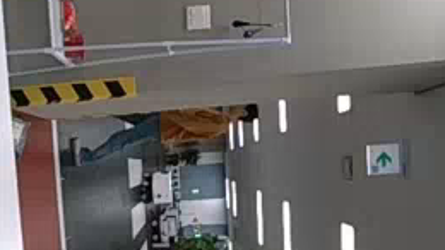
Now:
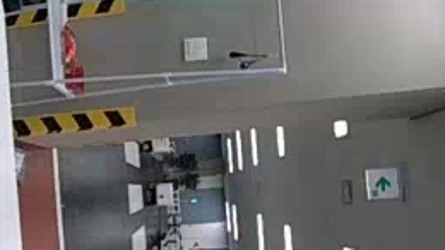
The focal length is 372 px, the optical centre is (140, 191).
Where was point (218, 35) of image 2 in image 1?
[221, 3]
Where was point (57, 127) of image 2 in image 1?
[56, 97]
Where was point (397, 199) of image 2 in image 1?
[398, 175]
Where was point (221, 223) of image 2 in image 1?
[221, 199]
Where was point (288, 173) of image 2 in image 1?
[289, 149]
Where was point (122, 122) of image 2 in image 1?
[122, 93]
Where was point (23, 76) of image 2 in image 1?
[22, 42]
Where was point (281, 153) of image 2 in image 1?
[282, 128]
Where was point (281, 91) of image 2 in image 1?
[284, 62]
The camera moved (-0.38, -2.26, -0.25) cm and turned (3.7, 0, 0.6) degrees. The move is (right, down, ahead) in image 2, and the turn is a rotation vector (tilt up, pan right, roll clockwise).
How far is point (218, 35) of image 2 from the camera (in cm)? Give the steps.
Same point in image 1: (221, 3)
Lens distortion: small
Without the rotation = (221, 3) rotated by (-3.7, 0, -0.6) degrees = (217, 31)
Disparity in y = 31 - 35 = -4 px, too small to triangulate
Depth ≈ 201.5 cm
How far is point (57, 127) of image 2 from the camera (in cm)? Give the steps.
Same point in image 1: (56, 97)
Lens distortion: small
Without the rotation = (56, 97) rotated by (-3.7, 0, -0.6) degrees = (56, 123)
Disparity in y = 123 - 127 = -4 px, too small to triangulate
Depth ≈ 216.8 cm
